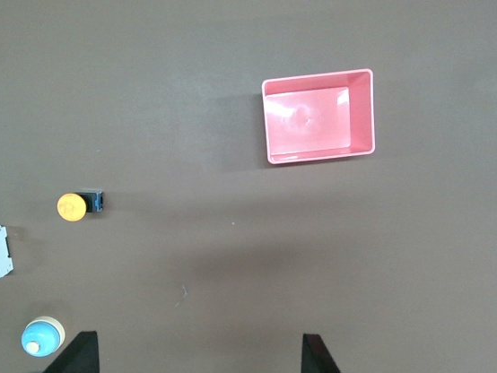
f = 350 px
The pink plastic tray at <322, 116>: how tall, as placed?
5.9 cm.

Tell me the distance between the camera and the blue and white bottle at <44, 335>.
55.5 cm.

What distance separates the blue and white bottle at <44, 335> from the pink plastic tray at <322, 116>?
55.8 cm.

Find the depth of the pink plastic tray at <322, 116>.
52.1 cm.

